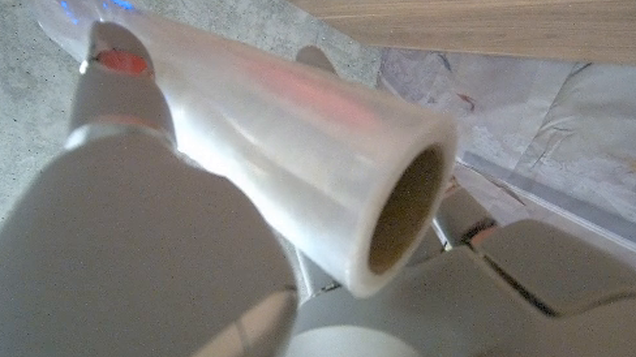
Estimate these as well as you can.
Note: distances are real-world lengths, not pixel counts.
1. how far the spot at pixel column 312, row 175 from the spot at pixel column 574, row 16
~16.9 inches
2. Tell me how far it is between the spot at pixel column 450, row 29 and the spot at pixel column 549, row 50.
~6.2 inches
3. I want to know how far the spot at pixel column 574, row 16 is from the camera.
~12.7 inches
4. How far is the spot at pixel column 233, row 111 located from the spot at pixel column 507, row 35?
~20.2 inches
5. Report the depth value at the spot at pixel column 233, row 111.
~3.4 inches
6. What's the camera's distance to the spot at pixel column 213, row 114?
~3.6 inches
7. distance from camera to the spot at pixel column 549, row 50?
~16.9 inches
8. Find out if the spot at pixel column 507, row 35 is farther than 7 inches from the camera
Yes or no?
Yes
